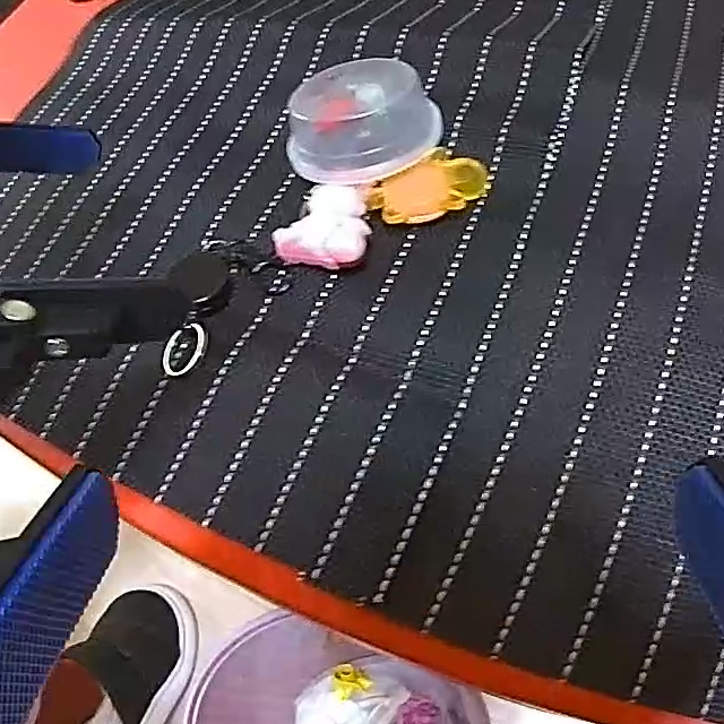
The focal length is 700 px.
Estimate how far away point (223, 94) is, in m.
0.320
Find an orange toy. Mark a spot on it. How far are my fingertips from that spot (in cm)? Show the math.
Where the fingertips would meet: at (396, 470), depth: about 12.9 cm
Orange toy: at (438, 186), depth: about 24.6 cm
Forward = object depth - fingertip depth = 24.6 - 12.9 = 11.7 cm
Right of the fingertips: about 1.6 cm
Down from the fingertips: about -6.9 cm
Distance = sqrt(forward^2 + right^2 + down^2) = sqrt(11.7^2 + 1.6^2 + (-6.9)^2) = 13.7 cm
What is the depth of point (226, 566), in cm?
19.3
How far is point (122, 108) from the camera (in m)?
0.334
